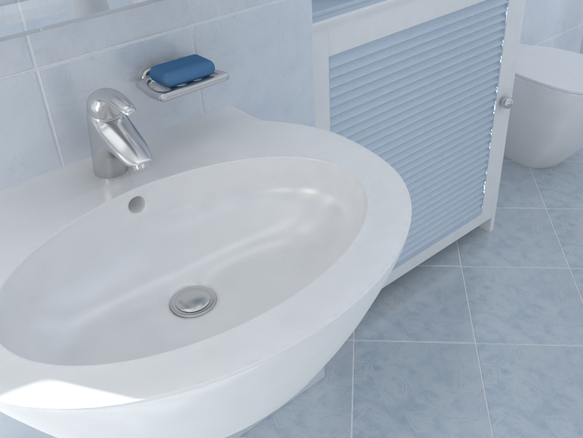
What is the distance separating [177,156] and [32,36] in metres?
0.26

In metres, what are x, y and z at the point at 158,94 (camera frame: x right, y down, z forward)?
(-0.19, -0.18, 0.98)

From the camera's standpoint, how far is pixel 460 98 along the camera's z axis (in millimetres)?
1801

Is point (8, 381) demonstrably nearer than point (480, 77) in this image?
Yes

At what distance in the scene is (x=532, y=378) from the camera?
171cm

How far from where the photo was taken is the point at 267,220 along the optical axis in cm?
105

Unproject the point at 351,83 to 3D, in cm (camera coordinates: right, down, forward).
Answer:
(14, -31, 151)

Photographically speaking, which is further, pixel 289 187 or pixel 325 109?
pixel 325 109

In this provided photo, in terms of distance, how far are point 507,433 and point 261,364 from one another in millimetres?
1115

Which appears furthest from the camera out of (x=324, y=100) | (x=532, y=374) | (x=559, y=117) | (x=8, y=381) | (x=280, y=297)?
(x=559, y=117)

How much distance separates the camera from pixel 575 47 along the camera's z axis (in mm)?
2943

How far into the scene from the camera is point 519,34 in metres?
1.85

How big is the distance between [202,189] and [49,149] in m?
0.23

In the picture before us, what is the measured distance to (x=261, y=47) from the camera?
117cm

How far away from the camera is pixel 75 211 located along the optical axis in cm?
93

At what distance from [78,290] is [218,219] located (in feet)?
0.77

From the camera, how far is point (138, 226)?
1.00m

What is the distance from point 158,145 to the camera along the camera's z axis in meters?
1.06

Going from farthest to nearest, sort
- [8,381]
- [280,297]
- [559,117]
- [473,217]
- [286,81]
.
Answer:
[559,117] → [473,217] → [286,81] → [280,297] → [8,381]

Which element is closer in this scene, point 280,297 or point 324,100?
point 280,297

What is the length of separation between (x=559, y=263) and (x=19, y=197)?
1674 mm

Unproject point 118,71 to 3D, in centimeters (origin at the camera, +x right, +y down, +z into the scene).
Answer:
(-26, -22, 101)

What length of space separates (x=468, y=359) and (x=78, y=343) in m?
1.19
